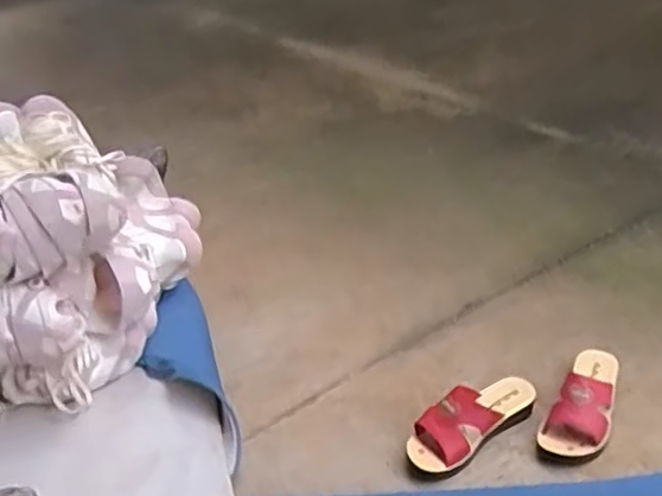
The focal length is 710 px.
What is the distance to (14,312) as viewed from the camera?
1037 mm

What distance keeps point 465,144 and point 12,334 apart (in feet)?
4.147

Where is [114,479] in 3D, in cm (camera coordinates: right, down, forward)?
(-30.2, 32.4, 99.5)

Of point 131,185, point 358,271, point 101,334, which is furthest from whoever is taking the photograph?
point 358,271

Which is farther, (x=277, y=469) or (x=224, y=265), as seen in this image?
(x=224, y=265)

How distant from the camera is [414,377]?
1.140 meters

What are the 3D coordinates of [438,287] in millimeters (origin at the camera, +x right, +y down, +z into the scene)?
(204, 75, 1347)

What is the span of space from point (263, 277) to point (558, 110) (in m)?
0.977

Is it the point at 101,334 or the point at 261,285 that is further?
the point at 261,285

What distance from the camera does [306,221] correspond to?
1633mm

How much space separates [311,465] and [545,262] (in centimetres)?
66.7

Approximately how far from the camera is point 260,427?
1.109 metres

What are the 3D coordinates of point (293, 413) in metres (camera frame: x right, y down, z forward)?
(-0.059, 0.260, 1.117)

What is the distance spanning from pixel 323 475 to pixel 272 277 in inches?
21.30

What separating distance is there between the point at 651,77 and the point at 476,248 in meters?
0.877

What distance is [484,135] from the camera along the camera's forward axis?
1.920m

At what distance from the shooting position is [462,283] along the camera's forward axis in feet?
4.481

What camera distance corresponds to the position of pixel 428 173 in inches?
69.62

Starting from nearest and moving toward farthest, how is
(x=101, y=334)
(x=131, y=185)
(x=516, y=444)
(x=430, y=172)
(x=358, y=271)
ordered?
1. (x=516, y=444)
2. (x=101, y=334)
3. (x=131, y=185)
4. (x=358, y=271)
5. (x=430, y=172)

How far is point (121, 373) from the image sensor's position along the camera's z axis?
1.178 metres

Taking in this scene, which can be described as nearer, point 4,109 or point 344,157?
point 4,109

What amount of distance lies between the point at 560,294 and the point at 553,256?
0.417ft

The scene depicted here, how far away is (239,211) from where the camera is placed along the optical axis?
1706mm
